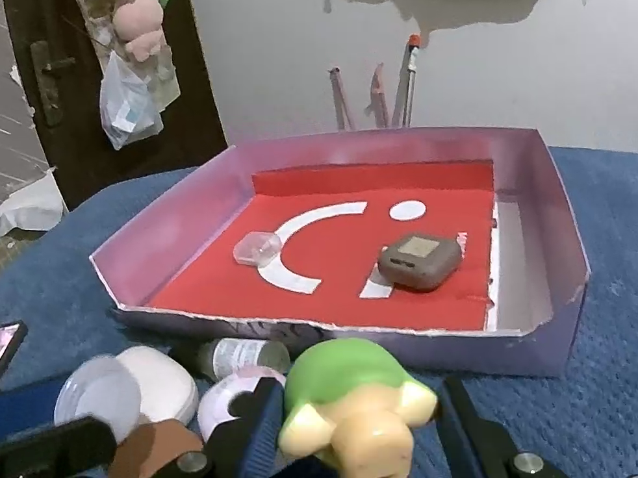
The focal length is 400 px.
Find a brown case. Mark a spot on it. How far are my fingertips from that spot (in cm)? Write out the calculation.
Where the fingertips would meet: pixel (361, 396), depth ≈ 12.9 cm
Brown case: pixel (418, 261), depth ≈ 25.2 cm
Forward = object depth - fingertip depth = 25.2 - 12.9 = 12.3 cm
Right of the fingertips ≈ 3.7 cm
Down from the fingertips ≈ -5.3 cm
Straight-line distance = √(forward² + right² + down²) = √(12.3² + 3.7² + (-5.3)²) = 13.9 cm
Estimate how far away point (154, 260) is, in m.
0.307
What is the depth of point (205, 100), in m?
1.389
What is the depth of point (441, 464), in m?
0.166
